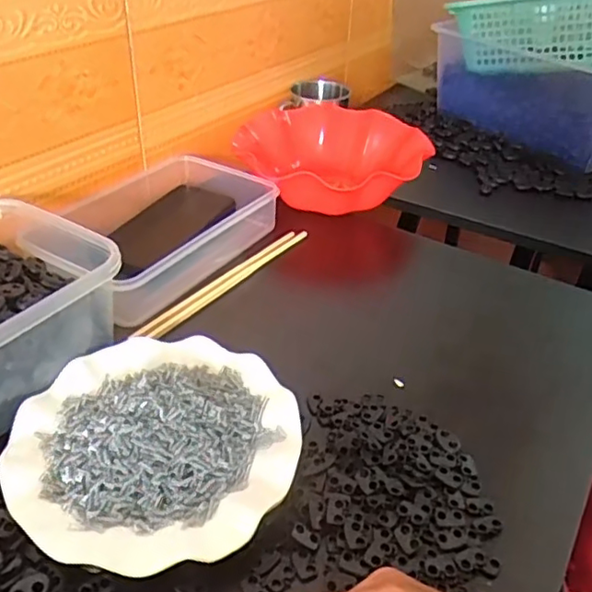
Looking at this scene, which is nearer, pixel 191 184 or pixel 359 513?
pixel 359 513

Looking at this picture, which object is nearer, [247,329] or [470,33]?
[247,329]

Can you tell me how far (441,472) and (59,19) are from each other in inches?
18.98

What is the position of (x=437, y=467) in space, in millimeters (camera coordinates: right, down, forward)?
(95, 114, 411)

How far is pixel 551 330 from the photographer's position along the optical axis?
53.1 centimetres

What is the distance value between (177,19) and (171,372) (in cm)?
41.4

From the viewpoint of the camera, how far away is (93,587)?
1.100ft

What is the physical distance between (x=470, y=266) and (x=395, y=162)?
0.197 metres

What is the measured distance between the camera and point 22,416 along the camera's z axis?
40.8 cm

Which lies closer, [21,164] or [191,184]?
[21,164]

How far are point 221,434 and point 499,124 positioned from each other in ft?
2.131

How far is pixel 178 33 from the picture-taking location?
65.7 cm

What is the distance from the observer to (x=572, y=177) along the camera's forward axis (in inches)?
31.39

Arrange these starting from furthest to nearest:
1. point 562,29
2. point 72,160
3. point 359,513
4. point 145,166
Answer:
point 562,29
point 145,166
point 72,160
point 359,513

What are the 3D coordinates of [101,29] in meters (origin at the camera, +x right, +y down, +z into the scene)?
(-0.182, -0.249, 0.568)

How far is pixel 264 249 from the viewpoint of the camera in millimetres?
641

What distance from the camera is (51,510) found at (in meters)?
0.362

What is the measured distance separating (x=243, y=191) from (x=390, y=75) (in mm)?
590

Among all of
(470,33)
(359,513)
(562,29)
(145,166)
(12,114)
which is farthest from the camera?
(470,33)

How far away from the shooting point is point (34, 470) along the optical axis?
38.4 centimetres

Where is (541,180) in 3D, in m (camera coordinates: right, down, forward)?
(0.317, -0.148, 0.785)

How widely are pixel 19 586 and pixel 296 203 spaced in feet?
1.528

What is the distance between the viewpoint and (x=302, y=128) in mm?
801
